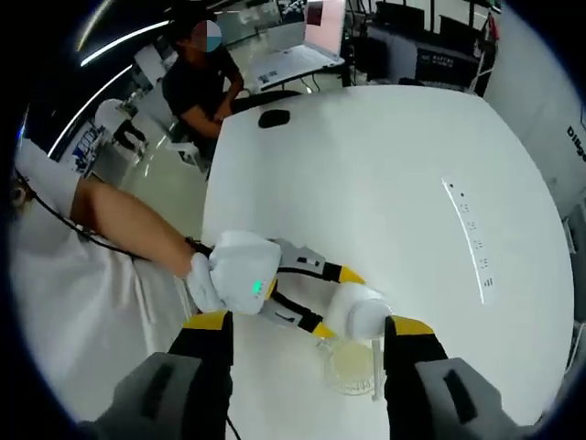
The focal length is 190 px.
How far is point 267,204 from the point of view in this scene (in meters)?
0.41

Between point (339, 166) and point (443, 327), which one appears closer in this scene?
point (443, 327)

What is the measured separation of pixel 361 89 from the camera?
54.0 centimetres

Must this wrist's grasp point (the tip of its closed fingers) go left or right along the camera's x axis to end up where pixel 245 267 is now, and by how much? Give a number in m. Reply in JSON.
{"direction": "left", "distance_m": 0.058}

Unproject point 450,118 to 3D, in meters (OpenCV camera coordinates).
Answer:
(0.496, -0.367, 0.429)

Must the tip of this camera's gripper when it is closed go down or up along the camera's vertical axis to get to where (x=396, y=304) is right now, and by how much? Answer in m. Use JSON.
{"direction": "down", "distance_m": 0.075}

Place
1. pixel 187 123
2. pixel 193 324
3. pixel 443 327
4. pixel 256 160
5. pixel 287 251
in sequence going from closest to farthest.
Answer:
1. pixel 193 324
2. pixel 287 251
3. pixel 443 327
4. pixel 256 160
5. pixel 187 123

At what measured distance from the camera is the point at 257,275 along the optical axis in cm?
15.1

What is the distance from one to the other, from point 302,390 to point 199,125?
107.1 cm

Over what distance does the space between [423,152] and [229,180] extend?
0.50 meters

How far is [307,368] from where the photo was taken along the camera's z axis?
0.871 ft

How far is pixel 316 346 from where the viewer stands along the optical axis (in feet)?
0.92

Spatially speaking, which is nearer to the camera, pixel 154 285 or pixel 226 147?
pixel 154 285

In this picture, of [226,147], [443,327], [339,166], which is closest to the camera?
[443,327]

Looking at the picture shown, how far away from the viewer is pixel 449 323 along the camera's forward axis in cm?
24.3

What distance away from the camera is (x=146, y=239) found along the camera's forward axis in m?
0.21

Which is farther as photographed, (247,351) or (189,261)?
(247,351)

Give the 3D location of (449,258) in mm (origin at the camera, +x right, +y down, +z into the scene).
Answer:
(278, 59, 290)

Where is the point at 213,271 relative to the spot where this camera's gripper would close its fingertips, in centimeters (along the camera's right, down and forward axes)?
(-8.4, -1.9, 1.7)

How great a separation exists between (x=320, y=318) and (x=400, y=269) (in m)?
0.17

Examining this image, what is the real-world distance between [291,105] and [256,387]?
2.473 ft

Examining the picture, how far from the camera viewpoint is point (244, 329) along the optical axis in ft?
1.02

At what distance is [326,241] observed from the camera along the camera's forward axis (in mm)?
352

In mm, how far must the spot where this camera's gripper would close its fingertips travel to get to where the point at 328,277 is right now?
108

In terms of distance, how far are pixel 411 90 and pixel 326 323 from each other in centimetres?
80.5

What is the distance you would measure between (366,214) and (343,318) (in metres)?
0.23

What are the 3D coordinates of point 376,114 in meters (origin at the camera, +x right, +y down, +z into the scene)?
(0.217, -0.335, 0.470)
